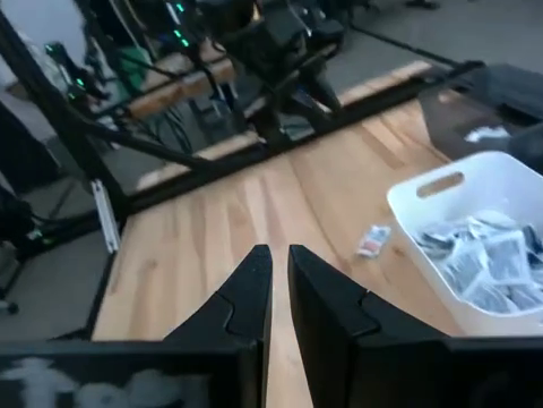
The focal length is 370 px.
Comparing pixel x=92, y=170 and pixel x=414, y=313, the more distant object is pixel x=92, y=170.
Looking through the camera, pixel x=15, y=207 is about 0.794 metres away.
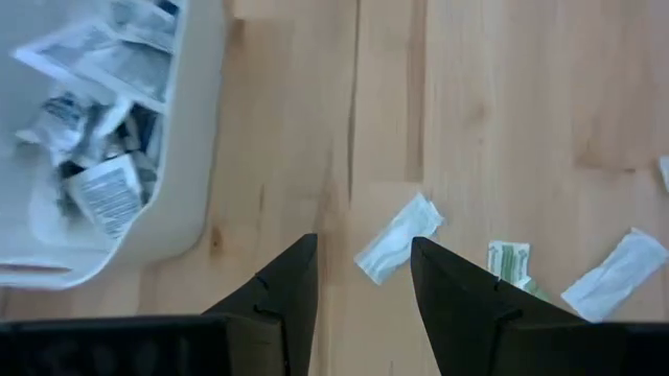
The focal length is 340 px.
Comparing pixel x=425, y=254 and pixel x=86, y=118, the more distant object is pixel x=86, y=118.
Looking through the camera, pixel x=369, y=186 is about 0.223 metres away.
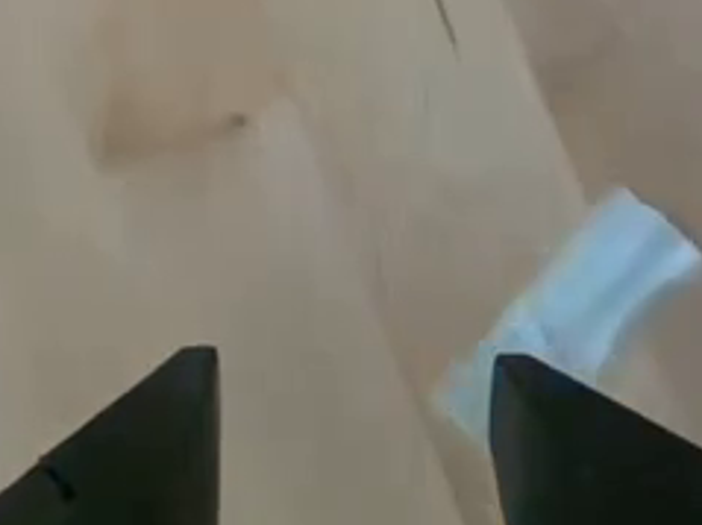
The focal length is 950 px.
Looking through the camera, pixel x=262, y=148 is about 0.208 metres away.
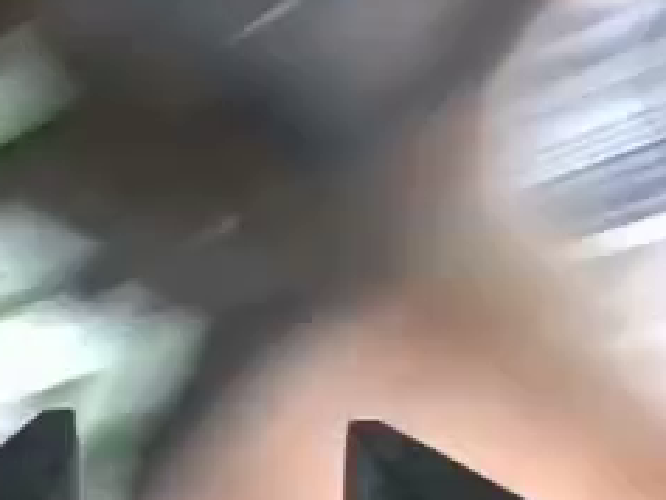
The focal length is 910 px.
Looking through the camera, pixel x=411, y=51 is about 0.262 metres away.
